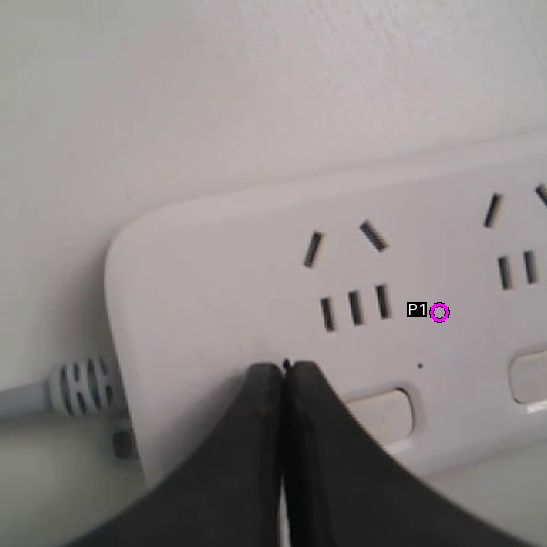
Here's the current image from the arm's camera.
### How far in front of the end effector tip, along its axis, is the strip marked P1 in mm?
22 mm

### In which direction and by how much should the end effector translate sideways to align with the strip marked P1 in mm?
right: 34 mm

